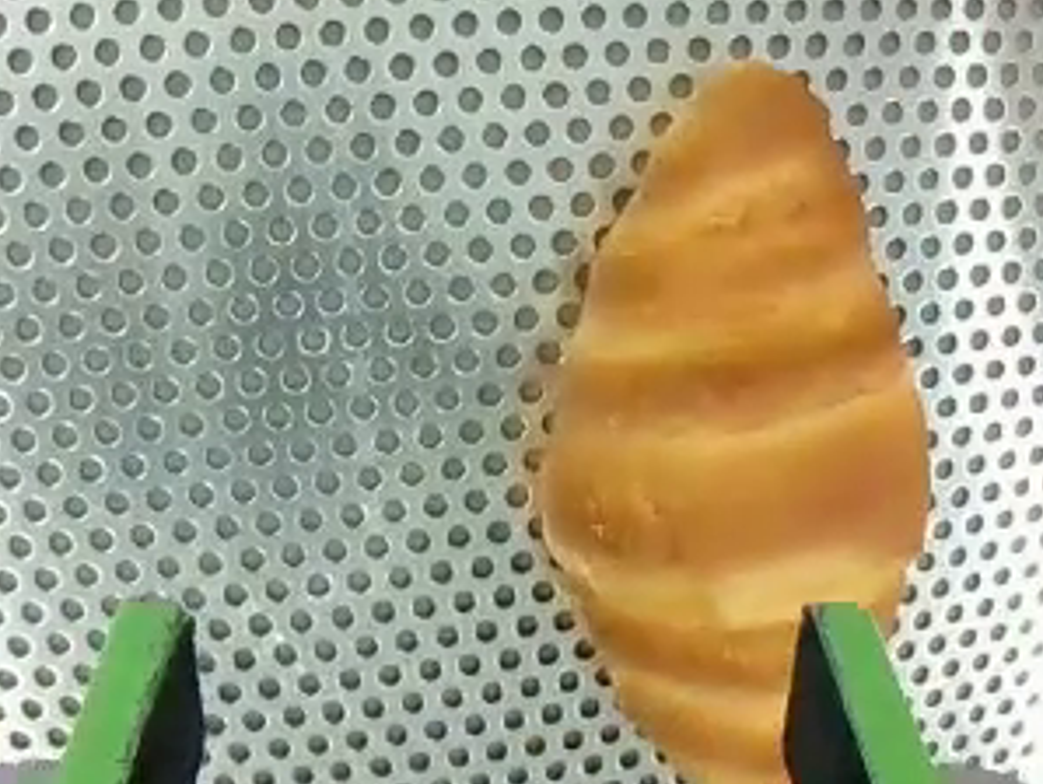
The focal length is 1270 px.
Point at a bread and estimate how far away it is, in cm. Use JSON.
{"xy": [729, 484], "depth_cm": 20.3}
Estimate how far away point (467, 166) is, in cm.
23.3
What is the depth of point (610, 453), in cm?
21.2
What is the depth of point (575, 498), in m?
0.219
